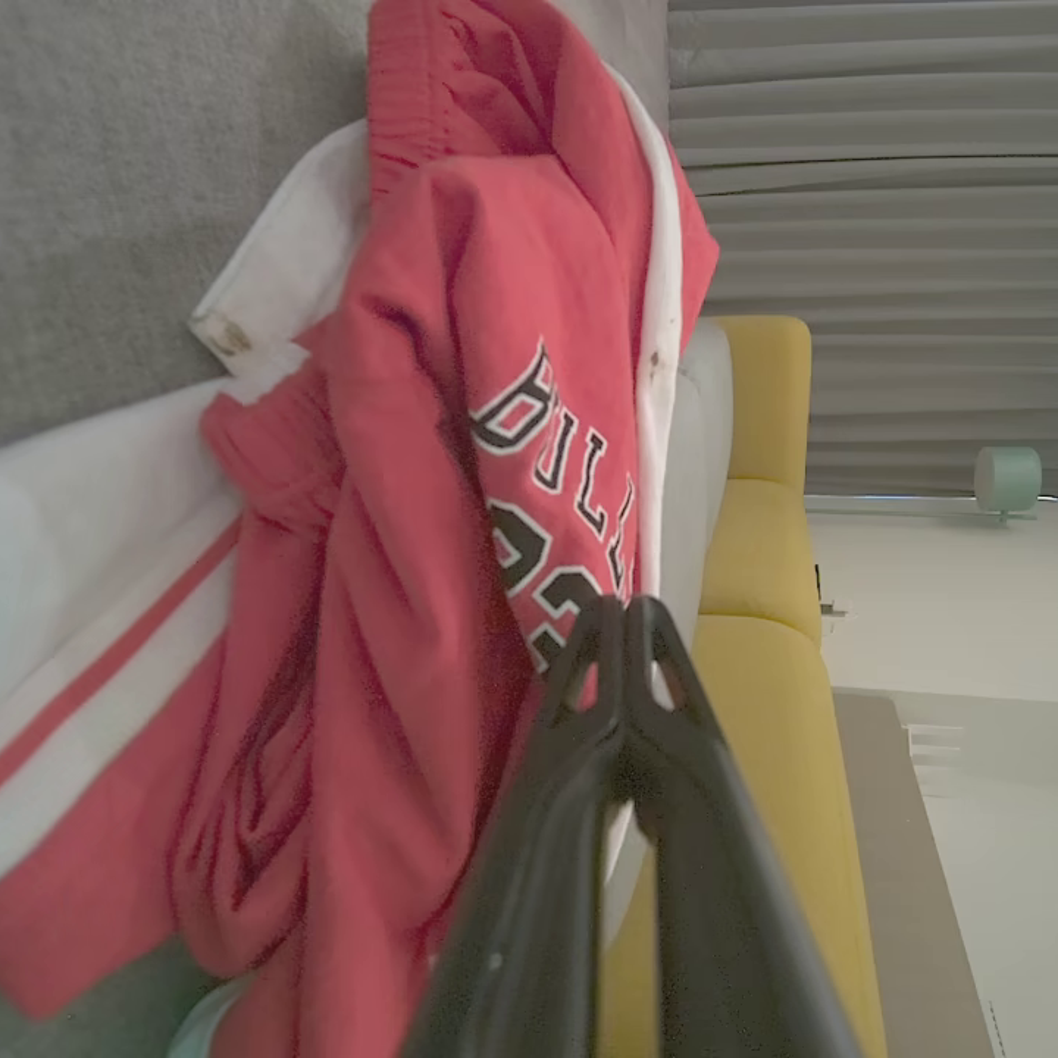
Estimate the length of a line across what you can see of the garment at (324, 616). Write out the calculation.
Physical size ≈ 19.6 cm
Opposite edges: (65, 1001), (653, 129)
Apparent size = √((653 − 65)² + (1001 − 129)²) = 1052 px
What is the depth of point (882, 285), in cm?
331.8
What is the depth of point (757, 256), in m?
3.37
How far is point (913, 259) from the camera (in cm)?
325.5
